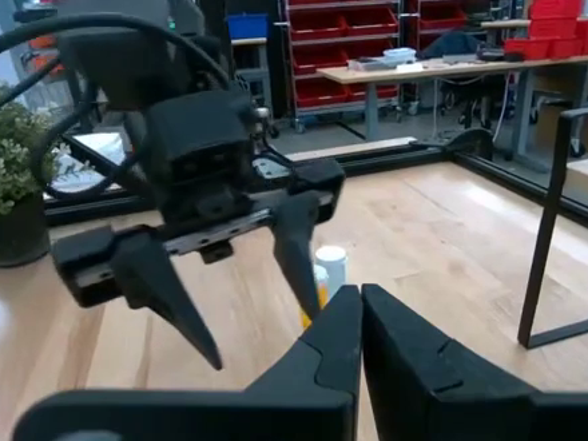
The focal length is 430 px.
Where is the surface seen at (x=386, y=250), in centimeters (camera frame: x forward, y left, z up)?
(48.4, -10.5, -3.4)

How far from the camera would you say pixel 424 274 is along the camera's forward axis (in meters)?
0.431

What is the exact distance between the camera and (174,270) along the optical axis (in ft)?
0.791

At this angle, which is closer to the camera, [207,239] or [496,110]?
[207,239]

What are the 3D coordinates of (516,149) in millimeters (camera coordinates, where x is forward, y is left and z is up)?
(3185, -1685, 541)

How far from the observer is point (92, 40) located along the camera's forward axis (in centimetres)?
23.9

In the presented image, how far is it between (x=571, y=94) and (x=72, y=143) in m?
3.485

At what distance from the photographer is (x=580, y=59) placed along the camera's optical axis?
2.617 m

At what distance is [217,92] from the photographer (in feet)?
0.813

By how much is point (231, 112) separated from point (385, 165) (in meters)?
0.523

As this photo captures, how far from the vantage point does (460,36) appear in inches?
124.82

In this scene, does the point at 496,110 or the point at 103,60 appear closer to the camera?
the point at 103,60

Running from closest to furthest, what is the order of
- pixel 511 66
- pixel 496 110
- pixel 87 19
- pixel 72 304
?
1. pixel 87 19
2. pixel 72 304
3. pixel 511 66
4. pixel 496 110

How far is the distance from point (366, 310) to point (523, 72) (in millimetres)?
3394

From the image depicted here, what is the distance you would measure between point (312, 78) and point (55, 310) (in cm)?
435.0

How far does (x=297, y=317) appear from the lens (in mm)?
390

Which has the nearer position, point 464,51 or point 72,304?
point 72,304

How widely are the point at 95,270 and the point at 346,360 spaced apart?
0.701 feet

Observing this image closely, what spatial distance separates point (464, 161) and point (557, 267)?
1.079 ft

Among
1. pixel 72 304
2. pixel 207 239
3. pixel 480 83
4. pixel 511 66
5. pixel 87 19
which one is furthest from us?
pixel 480 83

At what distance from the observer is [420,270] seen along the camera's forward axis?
44.0 centimetres

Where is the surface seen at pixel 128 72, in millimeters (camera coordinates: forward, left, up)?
(254, 94, 85)

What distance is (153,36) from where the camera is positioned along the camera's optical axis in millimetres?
246
